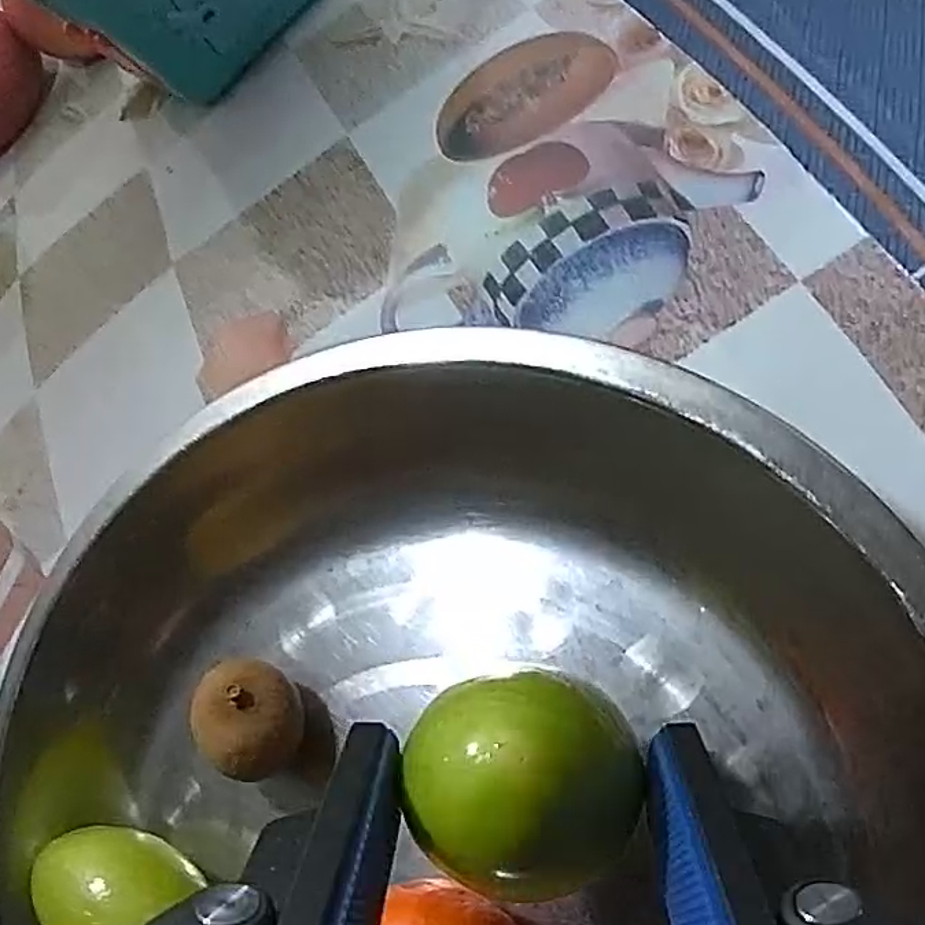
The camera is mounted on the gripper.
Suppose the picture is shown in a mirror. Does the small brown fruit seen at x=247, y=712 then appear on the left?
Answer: no
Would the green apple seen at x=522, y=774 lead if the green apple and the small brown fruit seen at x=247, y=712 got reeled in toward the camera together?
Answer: yes
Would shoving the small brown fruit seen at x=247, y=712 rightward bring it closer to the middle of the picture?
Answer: yes
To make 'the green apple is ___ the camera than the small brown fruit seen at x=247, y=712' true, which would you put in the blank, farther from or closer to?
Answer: closer to
